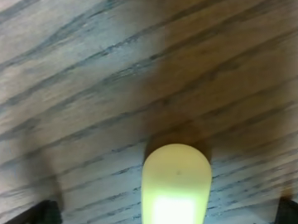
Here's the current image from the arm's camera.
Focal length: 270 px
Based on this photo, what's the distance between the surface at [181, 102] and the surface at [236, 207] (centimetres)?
I'd say 4.4 centimetres.
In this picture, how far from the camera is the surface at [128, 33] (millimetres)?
It's roughly 75 millimetres from the lens.
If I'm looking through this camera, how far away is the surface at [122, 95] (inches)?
It's roughly 3.2 inches from the lens.
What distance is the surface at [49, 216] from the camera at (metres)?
Roughly 0.090 metres from the viewpoint.
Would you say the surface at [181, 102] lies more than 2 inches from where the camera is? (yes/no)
yes
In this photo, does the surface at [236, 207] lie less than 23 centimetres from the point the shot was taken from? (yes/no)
yes
